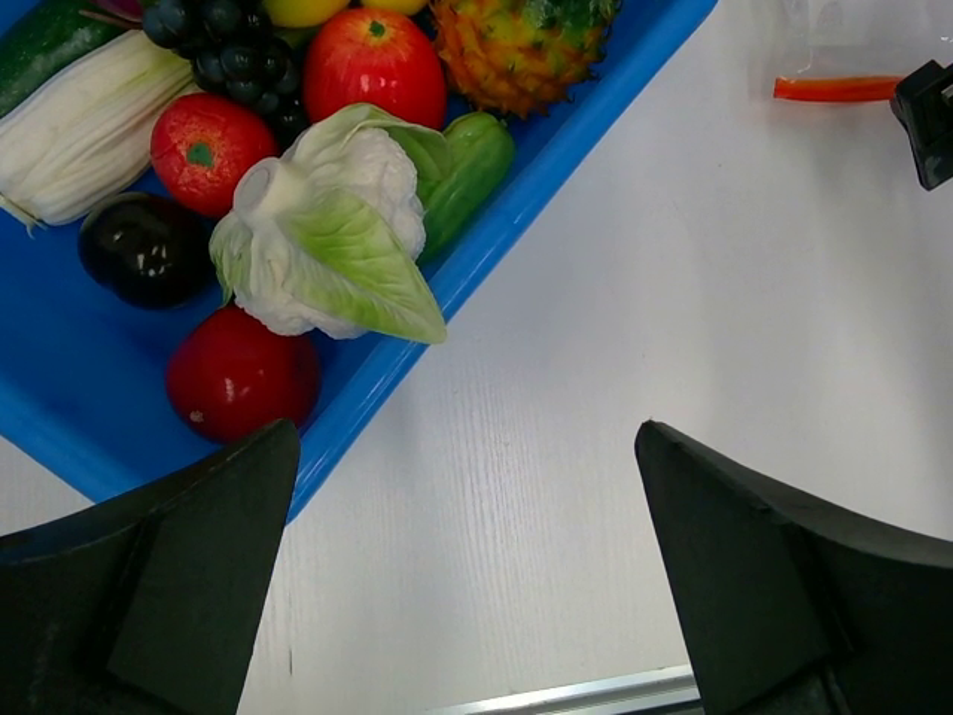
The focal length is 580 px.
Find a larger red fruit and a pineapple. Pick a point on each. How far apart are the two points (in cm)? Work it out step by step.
Larger red fruit: pixel (236, 376), depth ≈ 27.8 cm
Pineapple: pixel (514, 55), depth ≈ 30.4 cm
Offset across the image ≈ 21.6 cm
Depth offset = 30.4 - 27.8 = 2.6 cm
Distance = √(offset across the image² + depth offset²) = √(21.6² + 2.6²) = 21.8 cm
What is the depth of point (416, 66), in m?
0.307
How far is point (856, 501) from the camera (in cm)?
42.2
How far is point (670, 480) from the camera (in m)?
0.128
